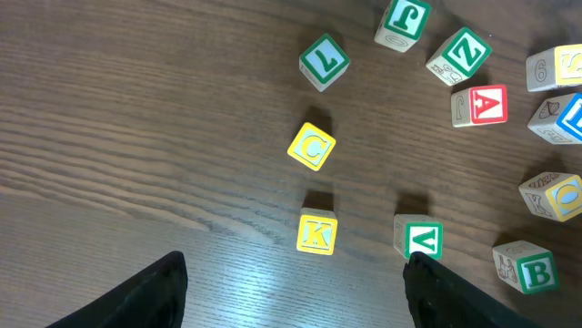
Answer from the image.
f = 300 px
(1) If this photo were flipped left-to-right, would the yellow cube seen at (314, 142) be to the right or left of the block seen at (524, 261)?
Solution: right
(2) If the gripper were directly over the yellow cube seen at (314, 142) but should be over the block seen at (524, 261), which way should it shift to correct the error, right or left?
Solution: right
